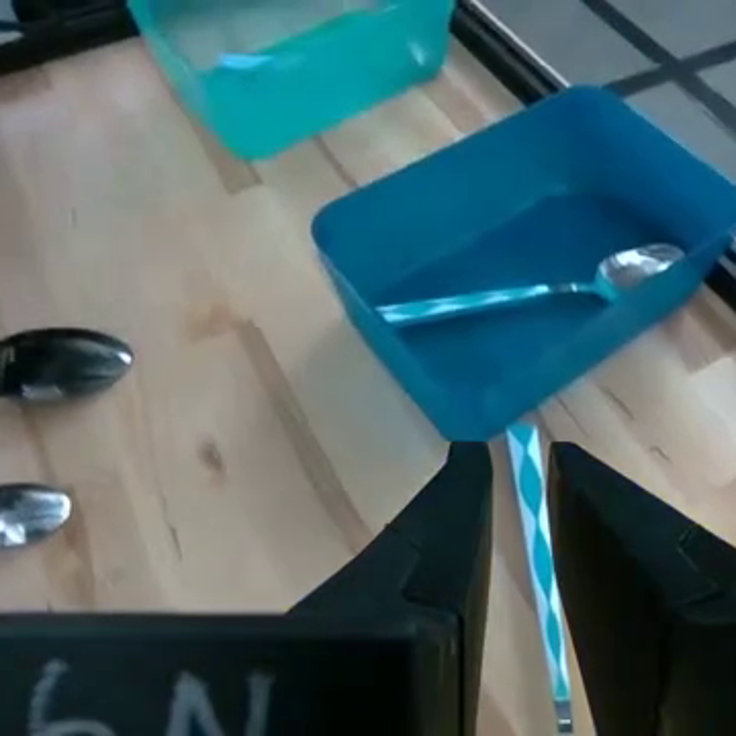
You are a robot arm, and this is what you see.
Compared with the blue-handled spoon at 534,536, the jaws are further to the left in the image.
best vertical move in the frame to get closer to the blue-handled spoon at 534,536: down
